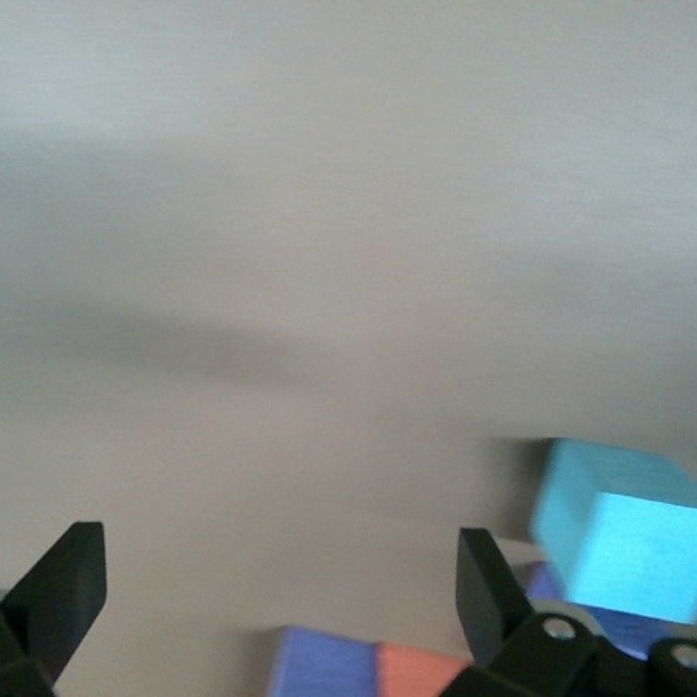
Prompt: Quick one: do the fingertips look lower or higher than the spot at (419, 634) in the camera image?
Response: The fingertips are higher in the camera image.

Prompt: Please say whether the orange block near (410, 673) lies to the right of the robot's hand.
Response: Yes

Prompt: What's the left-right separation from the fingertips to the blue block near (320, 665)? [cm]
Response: That's 1.0cm to the right.

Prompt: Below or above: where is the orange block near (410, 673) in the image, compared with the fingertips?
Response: In the image, the orange block near (410, 673) is below the fingertips.

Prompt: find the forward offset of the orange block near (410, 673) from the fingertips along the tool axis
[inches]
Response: Looks like 6.8in.

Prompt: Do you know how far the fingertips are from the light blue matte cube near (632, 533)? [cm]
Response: About 17.7cm straight-line.

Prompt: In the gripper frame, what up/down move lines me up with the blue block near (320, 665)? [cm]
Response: Shift 14.6cm down.

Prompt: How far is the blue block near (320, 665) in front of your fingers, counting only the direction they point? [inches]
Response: That'd be 6.6in.

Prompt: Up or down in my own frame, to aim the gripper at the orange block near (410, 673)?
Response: The gripper should go down.

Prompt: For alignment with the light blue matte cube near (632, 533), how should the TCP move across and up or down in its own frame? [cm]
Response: Shift 14.7cm to the right and 3.4cm down.

